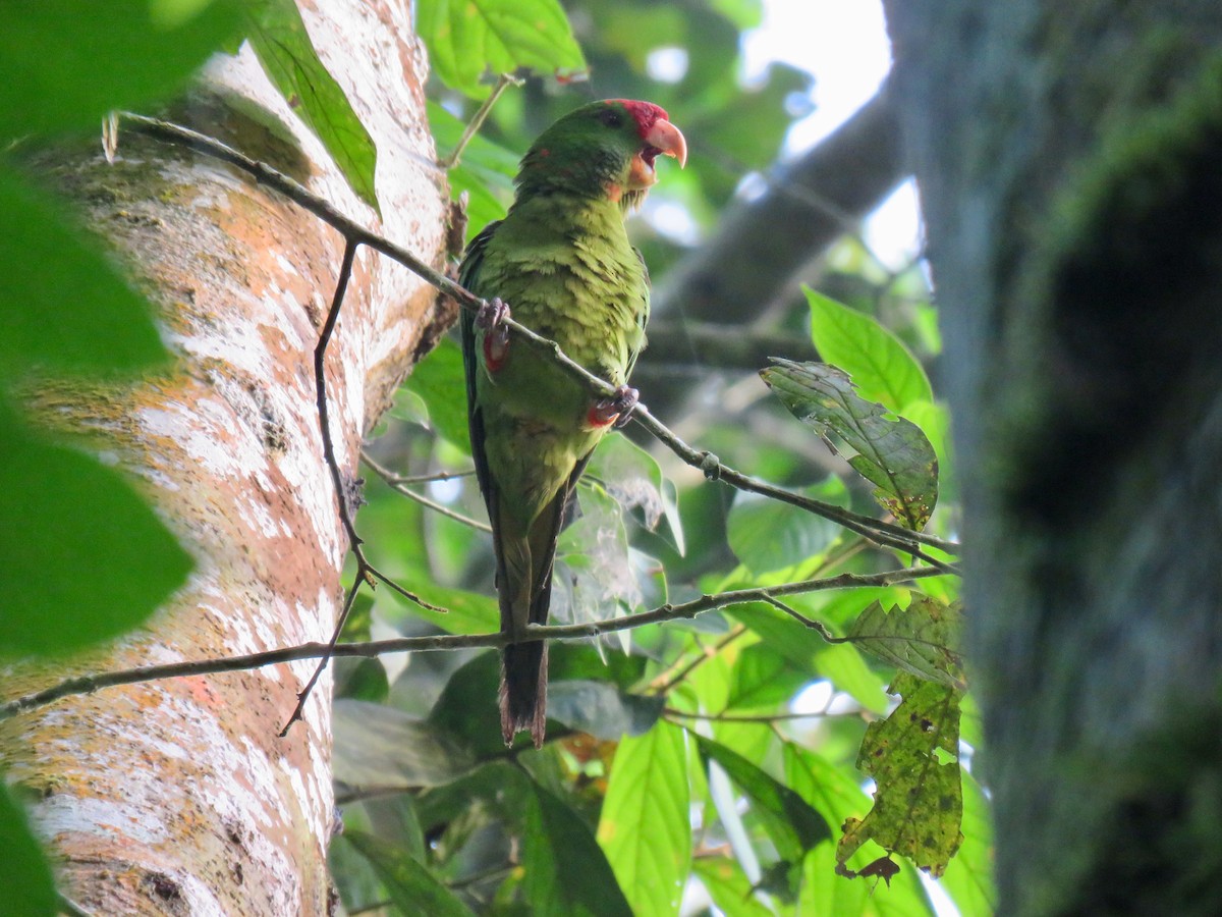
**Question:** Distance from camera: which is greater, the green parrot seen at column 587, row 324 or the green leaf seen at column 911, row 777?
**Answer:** green parrot

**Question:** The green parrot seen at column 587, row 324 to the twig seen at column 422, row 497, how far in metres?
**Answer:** 0.111

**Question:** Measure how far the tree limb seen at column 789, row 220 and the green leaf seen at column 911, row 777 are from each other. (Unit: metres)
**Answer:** 0.672

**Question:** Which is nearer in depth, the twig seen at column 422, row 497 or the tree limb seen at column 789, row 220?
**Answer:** twig

